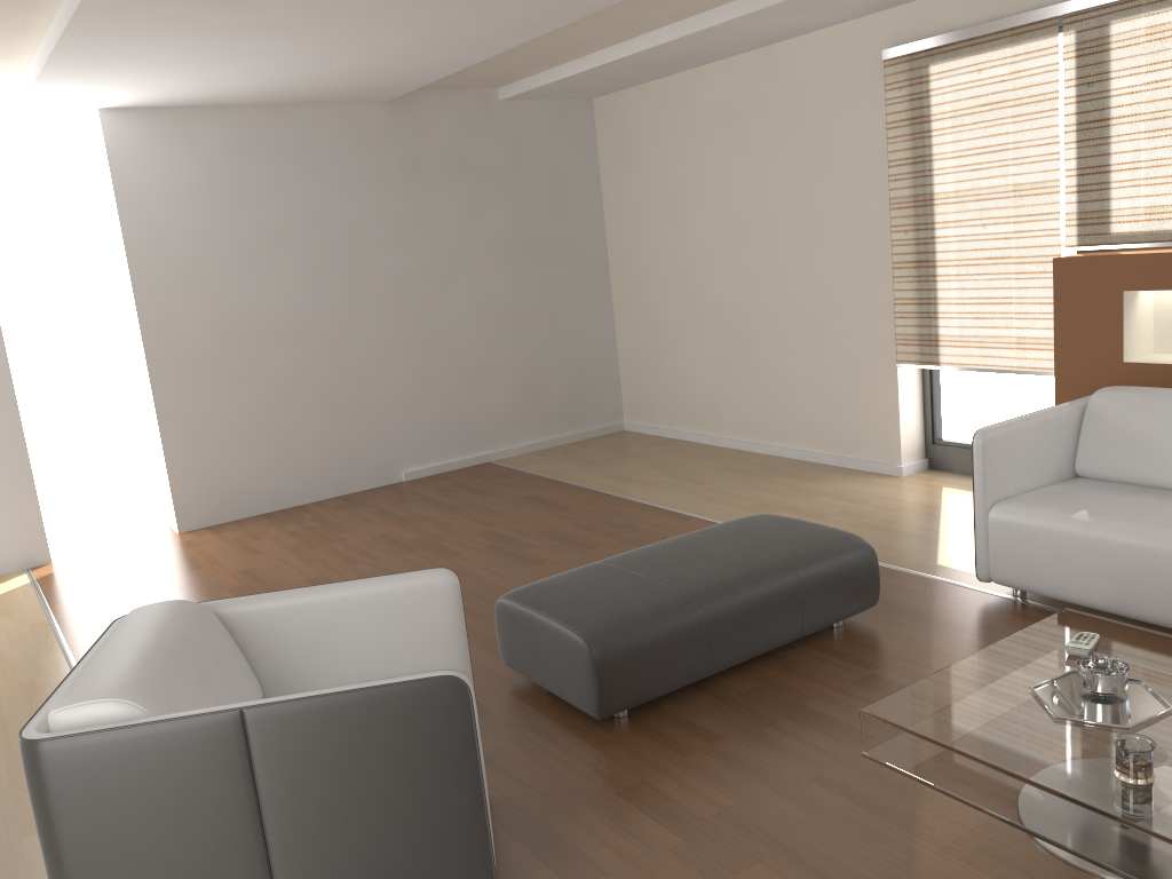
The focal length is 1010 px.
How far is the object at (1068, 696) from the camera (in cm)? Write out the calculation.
Endpoints: (1068, 678), (1068, 715)
True size ~ 8.8 cm
Size in pixels = 715 - 678 = 37 px
Distance from the camera = focal length * true size / size in pixels = 1010 * 8.8 / 37 = 240.2 cm
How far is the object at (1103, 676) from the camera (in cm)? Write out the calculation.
Endpoints: (1077, 670), (1129, 670)
True size ~ 12.8 cm
Size in pixels = 1129 - 1077 = 52 px
Distance from the camera = focal length * true size / size in pixels = 1010 * 12.8 / 52 = 248.6 cm
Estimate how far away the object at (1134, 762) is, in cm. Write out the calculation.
Endpoints: (1135, 733), (1135, 785)
True size ~ 10.7 cm
Size in pixels = 785 - 733 = 52 px
Distance from the camera = focal length * true size / size in pixels = 1010 * 10.7 / 52 = 207.8 cm
